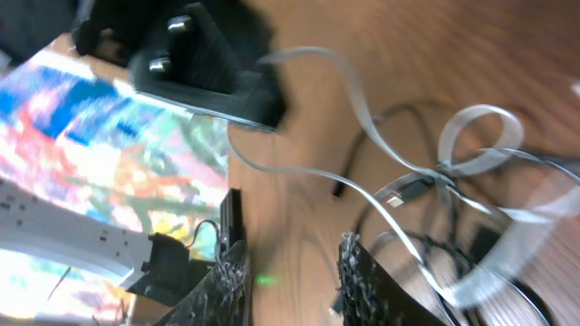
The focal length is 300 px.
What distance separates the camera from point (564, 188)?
0.169 m

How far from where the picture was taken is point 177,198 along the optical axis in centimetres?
117.2

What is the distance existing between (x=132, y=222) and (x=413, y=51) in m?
1.265

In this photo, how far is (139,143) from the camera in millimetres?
978

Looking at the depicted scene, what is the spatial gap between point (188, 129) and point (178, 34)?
2.887ft

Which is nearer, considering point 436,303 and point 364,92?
point 436,303

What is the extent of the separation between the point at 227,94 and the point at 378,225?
213mm

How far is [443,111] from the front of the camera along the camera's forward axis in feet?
0.839

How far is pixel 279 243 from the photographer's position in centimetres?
43.1

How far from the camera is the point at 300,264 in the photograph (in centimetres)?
37.0

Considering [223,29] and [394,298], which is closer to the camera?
[394,298]

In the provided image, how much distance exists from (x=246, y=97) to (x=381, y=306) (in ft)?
0.286

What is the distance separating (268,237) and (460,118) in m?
0.322

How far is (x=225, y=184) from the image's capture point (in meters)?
1.149

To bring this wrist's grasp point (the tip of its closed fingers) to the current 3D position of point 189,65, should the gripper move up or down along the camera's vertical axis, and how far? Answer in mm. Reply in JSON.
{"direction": "up", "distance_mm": 80}

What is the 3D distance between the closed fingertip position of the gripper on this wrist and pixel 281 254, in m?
0.336

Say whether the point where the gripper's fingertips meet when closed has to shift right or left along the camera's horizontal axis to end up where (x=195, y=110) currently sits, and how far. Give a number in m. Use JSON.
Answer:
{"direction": "left", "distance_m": 0.040}

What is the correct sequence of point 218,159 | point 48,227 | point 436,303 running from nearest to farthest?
point 436,303, point 48,227, point 218,159

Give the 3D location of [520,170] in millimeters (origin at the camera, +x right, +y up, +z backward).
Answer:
(153, -6, -191)

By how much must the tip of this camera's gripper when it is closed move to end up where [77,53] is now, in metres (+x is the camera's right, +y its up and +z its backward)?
(-0.102, 0.087, -0.047)

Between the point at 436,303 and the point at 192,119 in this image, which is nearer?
the point at 436,303

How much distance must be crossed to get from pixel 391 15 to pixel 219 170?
0.857 m

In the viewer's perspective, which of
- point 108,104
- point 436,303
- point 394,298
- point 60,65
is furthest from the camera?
point 108,104

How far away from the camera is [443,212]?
0.228 m

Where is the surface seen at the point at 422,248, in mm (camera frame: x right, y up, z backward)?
(108, -70, -234)

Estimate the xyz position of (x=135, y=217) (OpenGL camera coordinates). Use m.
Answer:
(-0.629, -0.233, -1.211)

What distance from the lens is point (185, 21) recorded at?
0.429 ft
